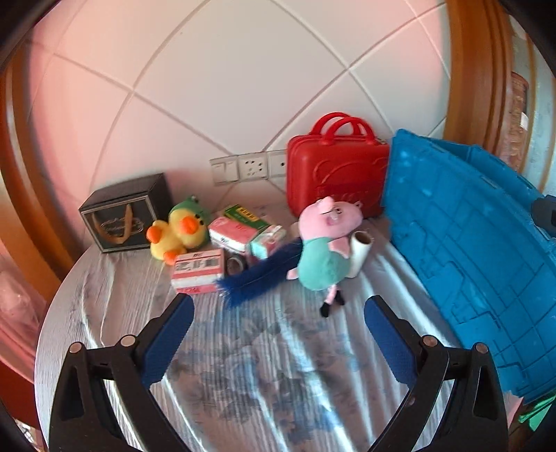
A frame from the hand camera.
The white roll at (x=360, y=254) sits 0.404 m from the camera.
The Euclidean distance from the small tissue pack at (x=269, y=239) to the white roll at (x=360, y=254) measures 0.187 m.
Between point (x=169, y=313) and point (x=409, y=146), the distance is 0.434 m.
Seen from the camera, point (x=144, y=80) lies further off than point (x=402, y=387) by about 0.110 m.
